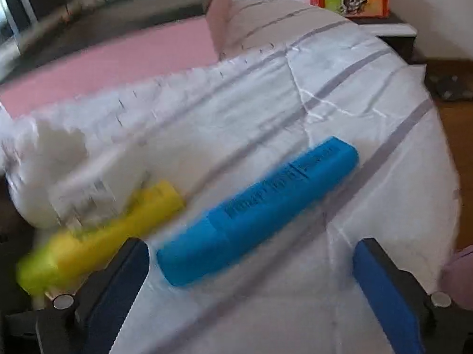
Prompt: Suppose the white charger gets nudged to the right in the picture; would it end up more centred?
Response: yes

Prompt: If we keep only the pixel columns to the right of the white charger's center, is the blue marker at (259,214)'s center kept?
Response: yes

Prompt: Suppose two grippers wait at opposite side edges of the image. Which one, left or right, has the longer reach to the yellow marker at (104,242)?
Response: right

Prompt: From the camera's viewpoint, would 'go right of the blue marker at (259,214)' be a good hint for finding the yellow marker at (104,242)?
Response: no

